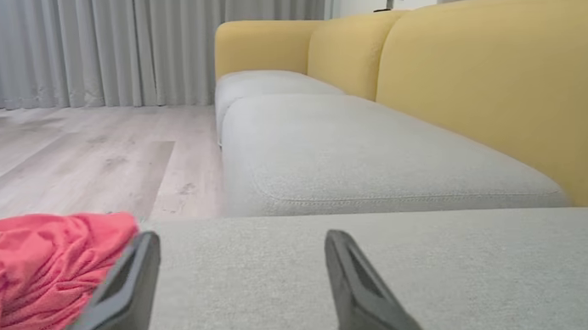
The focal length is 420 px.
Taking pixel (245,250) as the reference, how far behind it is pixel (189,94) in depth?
by 11 ft
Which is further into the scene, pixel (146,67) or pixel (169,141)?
It would be pixel (146,67).
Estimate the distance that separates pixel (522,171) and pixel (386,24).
Approximately 4 ft.
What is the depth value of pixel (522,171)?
Looks like 3 ft.
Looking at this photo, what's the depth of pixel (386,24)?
About 6 ft.
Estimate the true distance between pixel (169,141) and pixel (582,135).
~7 ft
